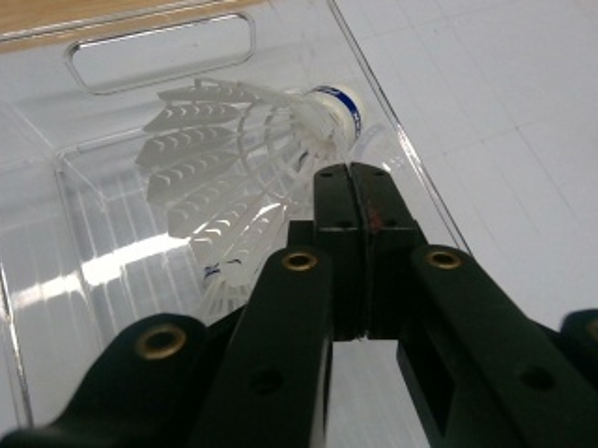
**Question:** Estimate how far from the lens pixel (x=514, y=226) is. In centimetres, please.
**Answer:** 23.7 cm

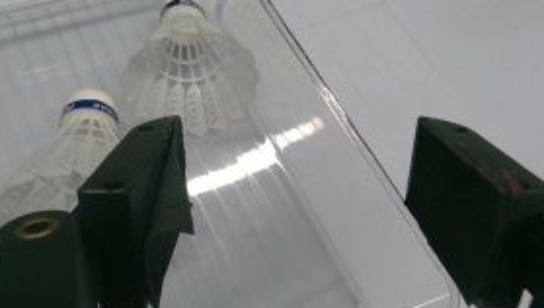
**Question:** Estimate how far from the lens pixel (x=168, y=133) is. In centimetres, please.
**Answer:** 10.2 cm

